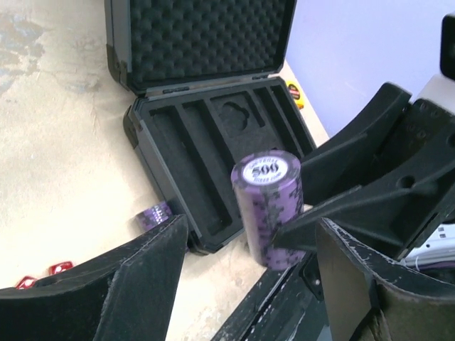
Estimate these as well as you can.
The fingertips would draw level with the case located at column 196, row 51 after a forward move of 34 cm.
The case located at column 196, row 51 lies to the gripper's left.
